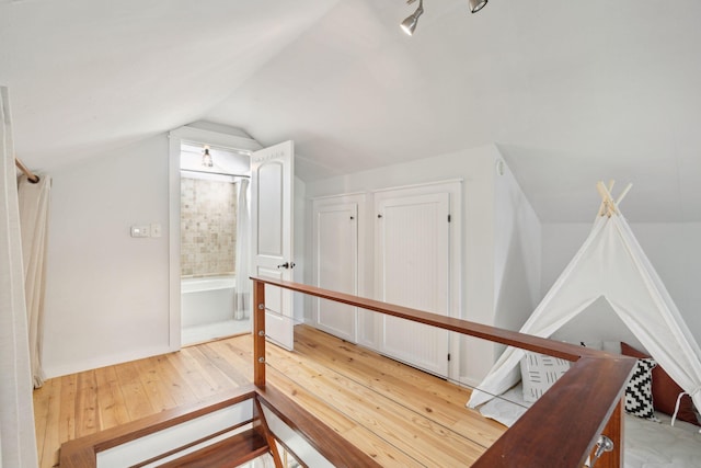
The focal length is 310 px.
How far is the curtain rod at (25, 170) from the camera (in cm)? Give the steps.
Opposite edges: (14, 160), (39, 181)
True size: about 22.6 cm
Apparent size = sqrt((39 - 14)^2 + (181 - 160)^2) = 33 px
Distance from the camera = focal length * true size / apparent size = 310 * 22.6 / 33 = 212.3 cm
